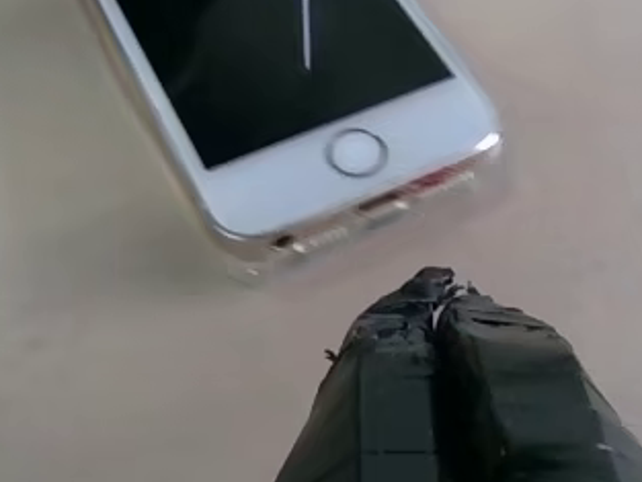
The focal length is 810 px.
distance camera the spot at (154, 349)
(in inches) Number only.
5.5
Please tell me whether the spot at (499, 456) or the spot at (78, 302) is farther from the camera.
spot at (78, 302)
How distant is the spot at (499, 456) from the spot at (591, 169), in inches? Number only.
4.3
